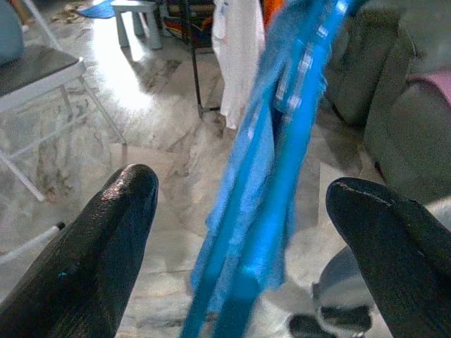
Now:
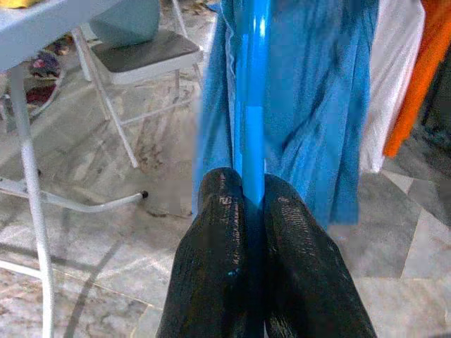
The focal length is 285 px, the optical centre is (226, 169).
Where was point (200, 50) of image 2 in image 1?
[80, 61]
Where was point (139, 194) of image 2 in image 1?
[54, 228]
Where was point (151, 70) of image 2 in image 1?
[29, 91]
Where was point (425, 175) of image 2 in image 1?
[317, 135]
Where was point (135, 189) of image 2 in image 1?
[48, 223]
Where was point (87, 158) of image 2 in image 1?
out of view
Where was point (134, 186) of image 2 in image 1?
[46, 220]
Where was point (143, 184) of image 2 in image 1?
[56, 216]
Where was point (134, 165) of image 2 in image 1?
[40, 199]
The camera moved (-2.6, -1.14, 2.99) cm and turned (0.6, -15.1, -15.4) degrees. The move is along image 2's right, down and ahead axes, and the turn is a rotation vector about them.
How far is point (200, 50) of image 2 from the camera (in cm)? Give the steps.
Same point in image 1: (80, 61)
Lens distortion: small
Corrected for the turn = (80, 61) rotated by (-0.6, 15.1, 15.4) degrees = (194, 50)
Shift in x = 194 - 200 = -6 px, too small to triangulate
Depth by eye ~ 109.9 cm
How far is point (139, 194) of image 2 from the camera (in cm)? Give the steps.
Same point in image 1: (54, 228)
Lens distortion: small
Corrected for the turn = (54, 228) rotated by (-0.6, 15.1, 15.4) degrees = (135, 191)
Shift in x = 135 - 139 = -4 px, too small to triangulate
Depth by eye ~ 106.9 cm
